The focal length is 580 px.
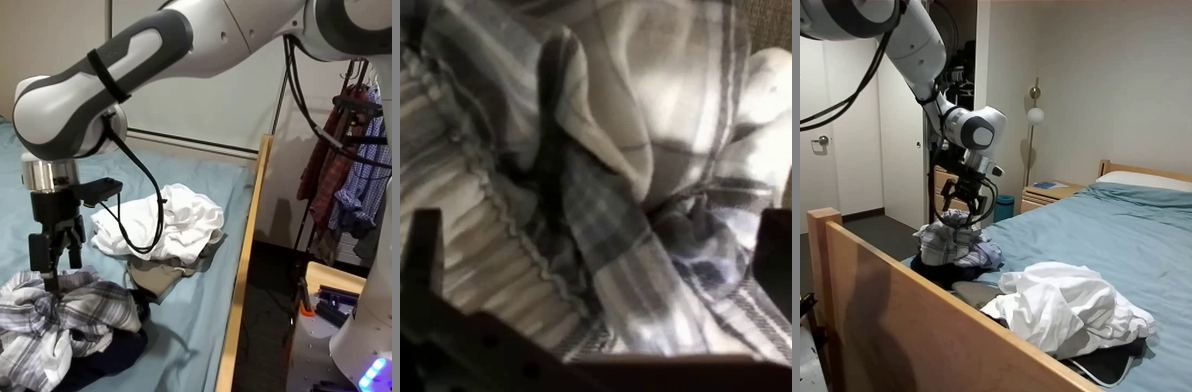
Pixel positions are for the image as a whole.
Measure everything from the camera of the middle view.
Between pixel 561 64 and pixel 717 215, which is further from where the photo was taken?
pixel 717 215

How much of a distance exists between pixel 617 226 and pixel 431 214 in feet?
0.194

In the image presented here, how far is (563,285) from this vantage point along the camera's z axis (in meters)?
0.184

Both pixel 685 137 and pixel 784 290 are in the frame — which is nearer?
pixel 784 290

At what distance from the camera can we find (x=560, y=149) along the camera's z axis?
0.182 metres

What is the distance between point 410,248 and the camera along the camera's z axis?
12.8cm

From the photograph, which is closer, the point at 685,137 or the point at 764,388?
the point at 764,388

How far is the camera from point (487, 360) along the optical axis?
87mm

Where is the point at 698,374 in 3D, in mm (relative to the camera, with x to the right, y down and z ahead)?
(16, 29, 100)

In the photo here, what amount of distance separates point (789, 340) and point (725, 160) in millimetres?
65

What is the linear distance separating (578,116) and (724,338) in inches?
3.23

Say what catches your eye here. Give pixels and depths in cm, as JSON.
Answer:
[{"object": "checkered shirt", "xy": [498, 118], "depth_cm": 17.4}]

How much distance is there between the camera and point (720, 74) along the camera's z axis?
0.193 m

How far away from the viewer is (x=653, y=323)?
0.574 feet

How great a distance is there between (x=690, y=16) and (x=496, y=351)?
13.2 cm

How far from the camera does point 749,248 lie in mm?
215

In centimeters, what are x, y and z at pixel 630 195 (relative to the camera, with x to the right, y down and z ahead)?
(1.0, 0.0, 18.2)

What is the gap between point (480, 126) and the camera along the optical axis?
17.6 cm
